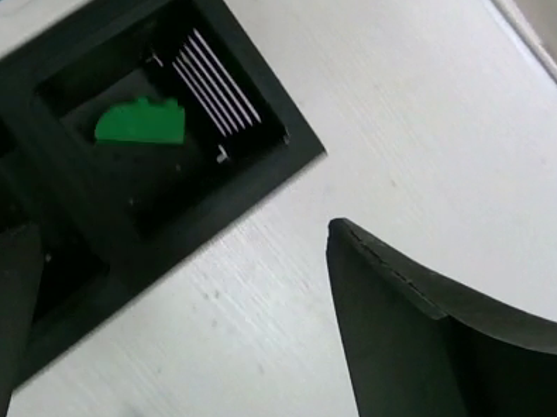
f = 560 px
**Keeping the camera still, which direction would the green lego at (138, 121) have to move to be centred left-to-right in the image? Answer left or right.**
right

**Is the green lego at (138, 121) too big across to fit between gripper fingers set to 0.01 m? (Y/N)**
Y

